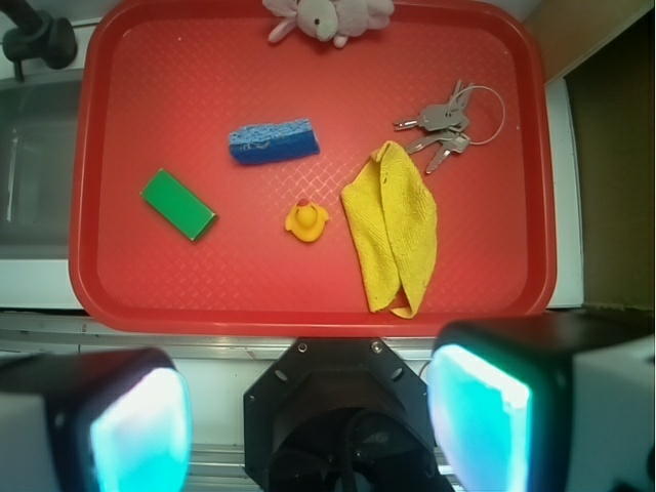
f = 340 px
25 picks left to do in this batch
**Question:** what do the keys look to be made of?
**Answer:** metal

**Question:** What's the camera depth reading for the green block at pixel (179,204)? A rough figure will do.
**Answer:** It's 28 cm away.

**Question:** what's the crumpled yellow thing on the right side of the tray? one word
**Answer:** cloth

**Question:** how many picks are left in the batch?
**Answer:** 25 picks

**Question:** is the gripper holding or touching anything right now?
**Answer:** No, the gripper isn't holding or touching anything.

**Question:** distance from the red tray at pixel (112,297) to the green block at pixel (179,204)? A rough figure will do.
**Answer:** Roughly 10 cm in a straight line.

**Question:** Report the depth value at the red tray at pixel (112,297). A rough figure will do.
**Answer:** It's about 29 cm away.

